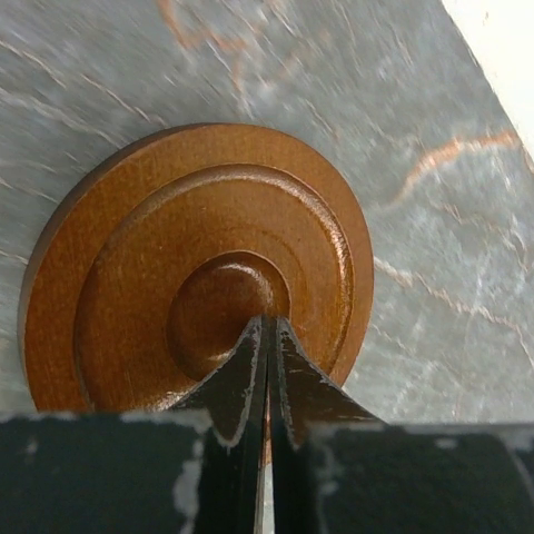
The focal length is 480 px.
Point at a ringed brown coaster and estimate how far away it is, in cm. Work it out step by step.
Pixel: (206, 234)
Edges: (22, 287), (368, 241)
Span in pixels = √((368 - 22)² + (287 - 241)²) = 349 px
Physical span ≈ 10.4 cm
Distance = focal length × physical span / span in pixels = 480 × 10.4 / 349 = 14.3 cm
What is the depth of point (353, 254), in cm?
16.1
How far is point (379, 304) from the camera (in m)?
0.19
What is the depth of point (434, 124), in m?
0.18
